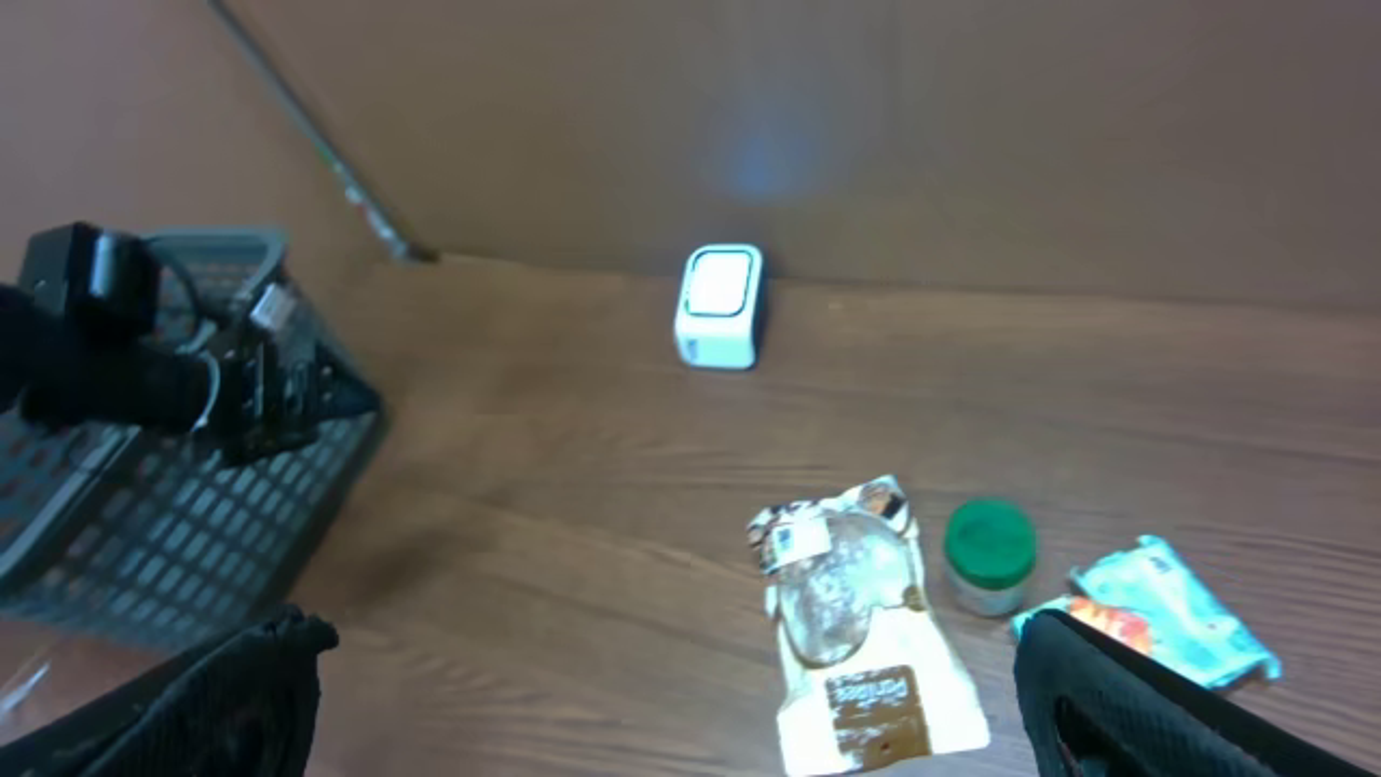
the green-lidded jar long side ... 9.4cm
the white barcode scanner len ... 14.3cm
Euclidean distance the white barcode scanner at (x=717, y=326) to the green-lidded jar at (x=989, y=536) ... 36.3cm
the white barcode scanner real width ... 9.5cm
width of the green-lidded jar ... 6.3cm
